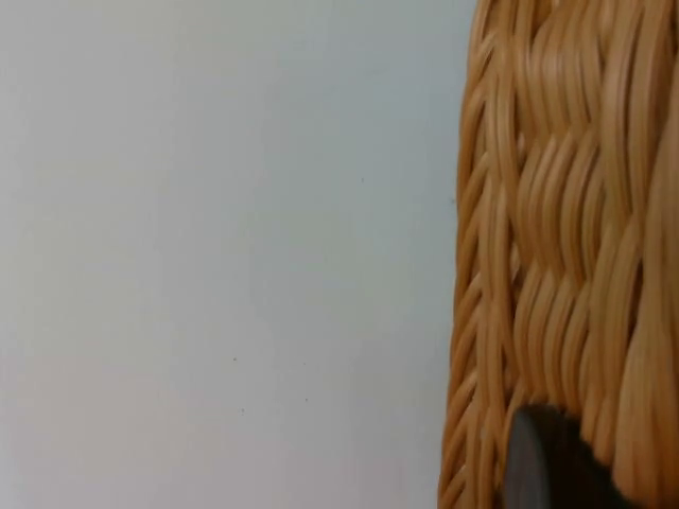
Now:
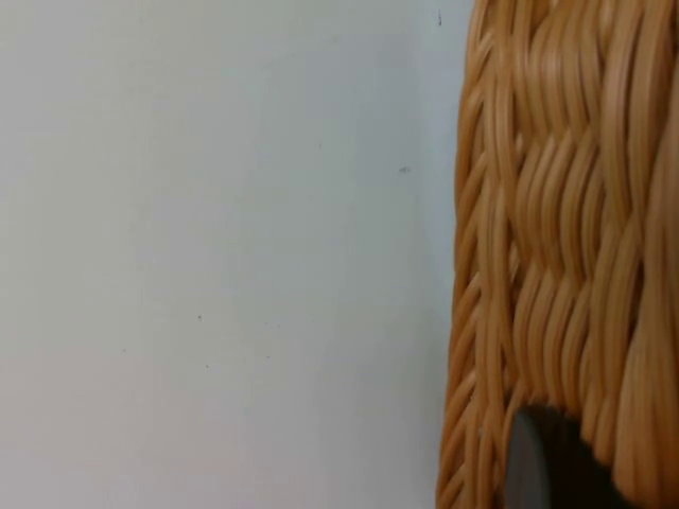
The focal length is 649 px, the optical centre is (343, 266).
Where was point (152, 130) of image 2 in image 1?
[192, 168]
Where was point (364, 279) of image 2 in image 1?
[411, 319]
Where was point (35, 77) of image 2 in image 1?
[74, 117]
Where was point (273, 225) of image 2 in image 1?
[315, 264]
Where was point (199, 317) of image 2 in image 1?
[237, 360]
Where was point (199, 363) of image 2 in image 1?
[237, 408]
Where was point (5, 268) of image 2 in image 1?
[40, 312]
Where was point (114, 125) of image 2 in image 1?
[153, 164]
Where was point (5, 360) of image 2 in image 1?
[38, 405]
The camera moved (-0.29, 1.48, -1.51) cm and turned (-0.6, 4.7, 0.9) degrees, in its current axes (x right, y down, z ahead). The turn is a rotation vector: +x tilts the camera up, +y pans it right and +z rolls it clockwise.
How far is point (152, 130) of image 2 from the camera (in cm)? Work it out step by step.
Match in image 1: (192, 168)
Lens distortion: small
Corrected for the turn = (192, 168) rotated by (0.6, -4.7, -0.9) degrees = (133, 162)
Shift in y = 162 − 130 = 32 px
Pixels from centre = 162 − 266 = -104 px
Depth = (focal length × move down − pixels from centre × move ahead) ÷ shift = (649 × 1.48 − (-104) × (-1.51)) ÷ 32 = (960.52 − 157.04) ÷ 32 = 803.48 ÷ 32 = 25.1 cm
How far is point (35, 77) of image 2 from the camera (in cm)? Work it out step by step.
Match in image 1: (74, 117)
Lens distortion: small
Corrected for the turn = (74, 117) rotated by (0.6, -4.7, -0.9) degrees = (6, 109)
Shift in y = 109 − 77 = 32 px
Pixels from centre = 109 − 266 = -157 px
Depth = (focal length × move down − pixels from centre × move ahead) ÷ shift = (649 × 1.48 − (-157) × (-1.51)) ÷ 32 = (960.52 − 237.07) ÷ 32 = 723.45 ÷ 32 = 22.6 cm
